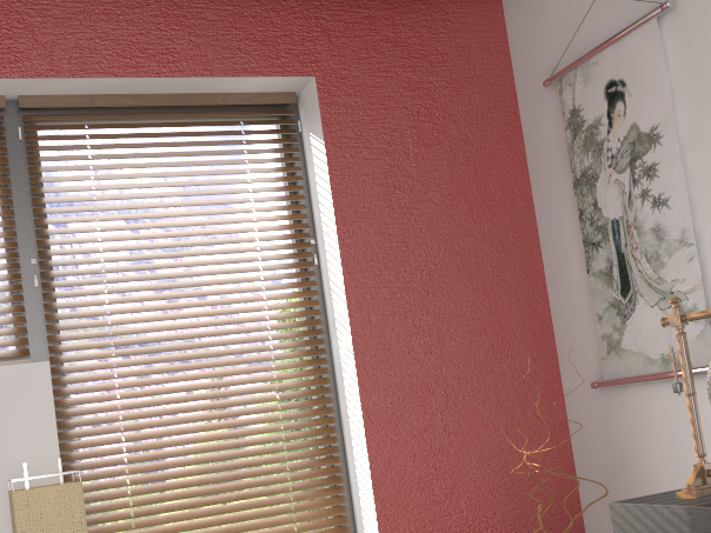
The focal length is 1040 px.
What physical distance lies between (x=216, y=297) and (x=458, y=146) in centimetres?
104

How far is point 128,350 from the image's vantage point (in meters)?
3.46

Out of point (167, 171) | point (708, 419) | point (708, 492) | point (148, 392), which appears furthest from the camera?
point (167, 171)

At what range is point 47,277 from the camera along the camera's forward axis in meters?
3.38

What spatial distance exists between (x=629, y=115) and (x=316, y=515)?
1.69 m

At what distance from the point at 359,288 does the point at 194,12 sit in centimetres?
108

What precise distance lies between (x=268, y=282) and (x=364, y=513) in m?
0.88

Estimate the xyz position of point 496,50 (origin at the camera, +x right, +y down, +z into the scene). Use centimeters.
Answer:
(53, -81, 397)

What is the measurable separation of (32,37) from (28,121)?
30 centimetres

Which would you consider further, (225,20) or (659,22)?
(225,20)

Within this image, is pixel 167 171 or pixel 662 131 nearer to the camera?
pixel 662 131

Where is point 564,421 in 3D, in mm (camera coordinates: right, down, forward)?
(763, 568, 3784)

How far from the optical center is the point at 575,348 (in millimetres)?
3718

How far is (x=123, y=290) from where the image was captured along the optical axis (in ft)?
11.4

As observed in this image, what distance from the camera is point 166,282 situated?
3547 millimetres

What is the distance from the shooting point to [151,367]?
3.47m

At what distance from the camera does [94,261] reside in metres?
3.45

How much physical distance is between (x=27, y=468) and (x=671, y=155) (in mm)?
2112

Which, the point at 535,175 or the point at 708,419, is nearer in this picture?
the point at 708,419

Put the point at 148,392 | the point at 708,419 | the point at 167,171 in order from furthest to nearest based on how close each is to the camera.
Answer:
the point at 167,171
the point at 148,392
the point at 708,419

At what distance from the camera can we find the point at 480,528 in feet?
11.8

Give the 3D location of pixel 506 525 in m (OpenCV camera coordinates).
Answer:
(0.53, 0.91, 3.63)

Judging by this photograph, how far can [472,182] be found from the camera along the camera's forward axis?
383 centimetres
